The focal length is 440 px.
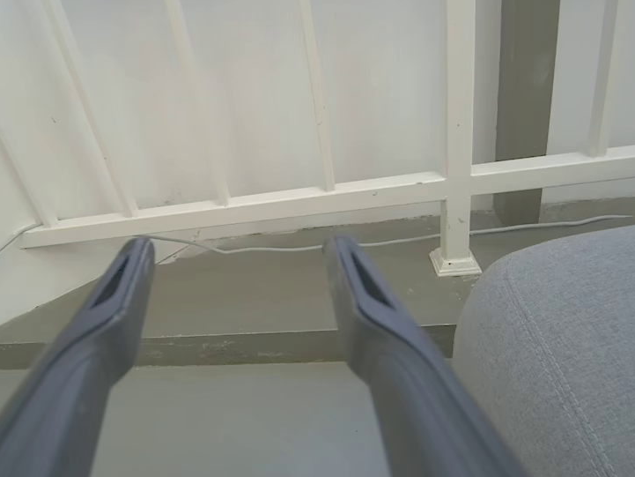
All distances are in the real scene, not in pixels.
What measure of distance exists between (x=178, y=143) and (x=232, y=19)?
0.983ft

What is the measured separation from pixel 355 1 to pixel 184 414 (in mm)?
810

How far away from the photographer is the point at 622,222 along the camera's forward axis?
0.895 m

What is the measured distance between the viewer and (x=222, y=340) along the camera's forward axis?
753 mm

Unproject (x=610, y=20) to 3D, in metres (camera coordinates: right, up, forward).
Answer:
(0.387, 0.291, 0.633)

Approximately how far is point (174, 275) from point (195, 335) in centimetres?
21.8

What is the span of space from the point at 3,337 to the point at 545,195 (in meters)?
1.160

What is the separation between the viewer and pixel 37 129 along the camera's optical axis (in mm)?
761

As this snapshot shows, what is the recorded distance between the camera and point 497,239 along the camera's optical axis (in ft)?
2.948

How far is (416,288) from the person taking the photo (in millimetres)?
798

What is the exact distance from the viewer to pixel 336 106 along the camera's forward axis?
926 mm

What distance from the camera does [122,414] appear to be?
0.704 meters

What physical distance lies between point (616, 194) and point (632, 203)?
0.033 metres

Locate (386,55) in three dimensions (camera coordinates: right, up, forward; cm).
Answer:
(13.4, 36.2, 87.5)

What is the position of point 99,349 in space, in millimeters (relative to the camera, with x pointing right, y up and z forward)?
(-40, -21, 74)

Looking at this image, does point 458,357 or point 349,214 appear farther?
point 349,214

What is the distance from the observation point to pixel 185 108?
91.7 cm

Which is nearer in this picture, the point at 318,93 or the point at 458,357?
the point at 458,357

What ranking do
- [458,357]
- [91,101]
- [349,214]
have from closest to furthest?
[458,357] < [91,101] < [349,214]

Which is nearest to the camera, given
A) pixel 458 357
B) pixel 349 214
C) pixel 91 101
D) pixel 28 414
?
pixel 28 414

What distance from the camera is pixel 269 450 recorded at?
639mm

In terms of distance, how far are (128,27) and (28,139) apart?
31.4 centimetres
